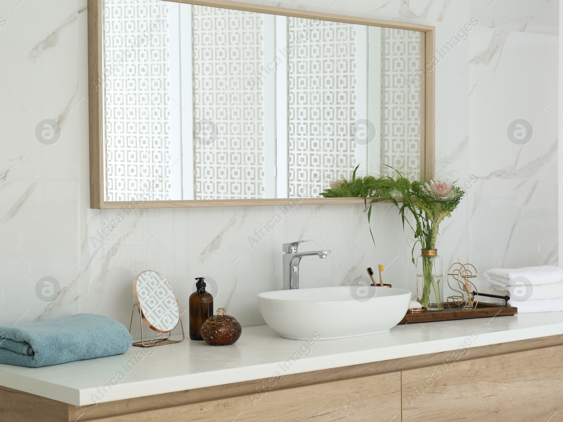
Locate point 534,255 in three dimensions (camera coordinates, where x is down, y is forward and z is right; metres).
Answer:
(0.19, 2.65, 1.04)

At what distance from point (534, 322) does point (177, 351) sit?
1143mm

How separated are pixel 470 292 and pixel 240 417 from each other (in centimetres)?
109

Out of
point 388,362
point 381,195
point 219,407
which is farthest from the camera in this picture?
point 381,195

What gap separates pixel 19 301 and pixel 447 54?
5.68ft

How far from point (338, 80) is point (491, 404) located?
3.77ft

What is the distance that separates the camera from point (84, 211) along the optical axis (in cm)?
182

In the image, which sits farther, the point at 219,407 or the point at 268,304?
the point at 268,304

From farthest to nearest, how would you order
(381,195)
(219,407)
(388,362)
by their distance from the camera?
(381,195) > (388,362) > (219,407)

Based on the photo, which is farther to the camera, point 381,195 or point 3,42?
point 381,195

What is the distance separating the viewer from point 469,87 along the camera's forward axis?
2.50m

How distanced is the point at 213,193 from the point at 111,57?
0.49 m

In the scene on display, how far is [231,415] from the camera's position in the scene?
4.86ft

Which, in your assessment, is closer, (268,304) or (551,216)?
(268,304)

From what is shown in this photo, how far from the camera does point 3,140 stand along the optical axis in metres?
1.70

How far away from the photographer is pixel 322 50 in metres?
2.18

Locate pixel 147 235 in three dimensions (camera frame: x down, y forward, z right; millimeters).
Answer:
(72, 1905, -397)

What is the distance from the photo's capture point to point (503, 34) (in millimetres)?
2564

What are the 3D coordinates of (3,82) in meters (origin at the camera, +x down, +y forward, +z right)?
(-0.34, 1.70, -0.73)

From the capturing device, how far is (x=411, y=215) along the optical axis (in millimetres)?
2377

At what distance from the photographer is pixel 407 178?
91.1 inches

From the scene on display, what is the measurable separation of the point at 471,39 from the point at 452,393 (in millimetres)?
1391

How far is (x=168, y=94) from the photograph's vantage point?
1.91 metres
